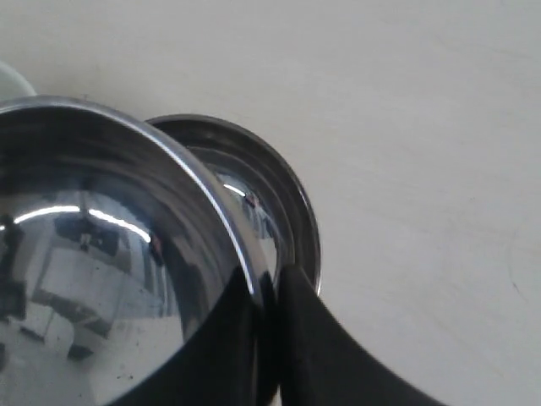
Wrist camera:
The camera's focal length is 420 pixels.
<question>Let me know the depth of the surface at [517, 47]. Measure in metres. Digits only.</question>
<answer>0.242</answer>
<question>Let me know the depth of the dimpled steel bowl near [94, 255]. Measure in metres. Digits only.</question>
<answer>0.143</answer>
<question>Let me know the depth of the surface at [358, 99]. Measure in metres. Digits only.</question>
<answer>0.257</answer>
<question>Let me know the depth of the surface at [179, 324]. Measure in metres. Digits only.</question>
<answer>0.139</answer>
